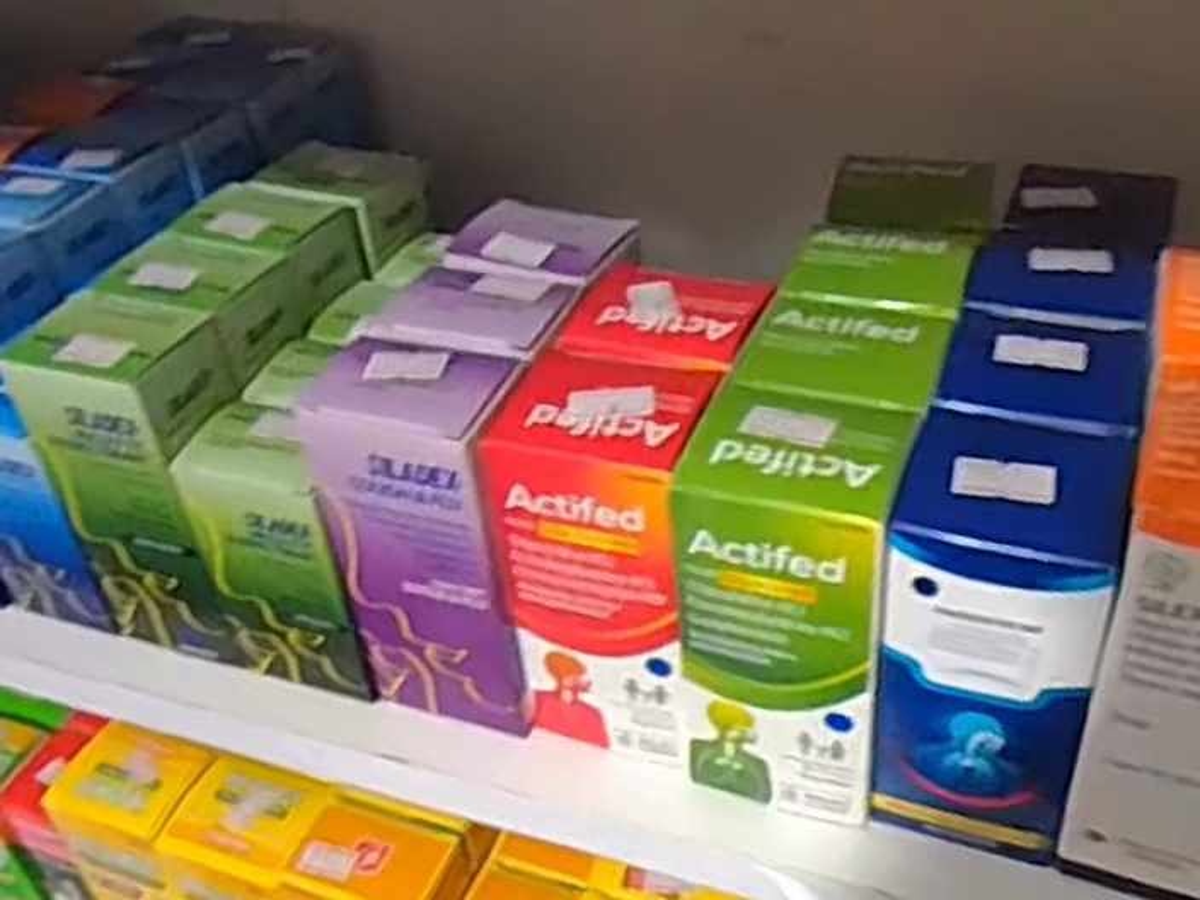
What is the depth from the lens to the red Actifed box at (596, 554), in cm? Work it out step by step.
Opposite edges: (599, 359), (561, 736)
Actual size across the view ~ 10.5 cm
Size in the image = sqrt((599 - 561)**2 + (736 - 359)**2) = 379 px
Focal length ~ 1230 px
Distance from the camera = focal length * actual size / size in the image = 1230 * 10.5 / 379 = 34.1 cm
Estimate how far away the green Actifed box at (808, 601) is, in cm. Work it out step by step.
Opposite edges: (803, 396), (747, 798)
Actual size across the view ~ 10.5 cm
Size in the image = sqrt((803 - 747)**2 + (798 - 396)**2) = 406 px
Distance from the camera = focal length * actual size / size in the image = 1230 * 10.5 / 406 = 31.8 cm
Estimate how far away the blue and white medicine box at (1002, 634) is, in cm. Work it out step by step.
Opposite edges: (1036, 424), (961, 843)
Actual size across the view ~ 10.5 cm
Size in the image = sqrt((1036 - 961)**2 + (843 - 424)**2) = 426 px
Distance from the camera = focal length * actual size / size in the image = 1230 * 10.5 / 426 = 30.3 cm
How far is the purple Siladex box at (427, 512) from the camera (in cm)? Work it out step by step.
Opposite edges: (409, 344), (417, 708)
Actual size across the view ~ 10.4 cm
Size in the image = sqrt((417 - 409)**2 + (708 - 344)**2) = 364 px
Distance from the camera = focal length * actual size / size in the image = 1230 * 10.4 / 364 = 35.1 cm
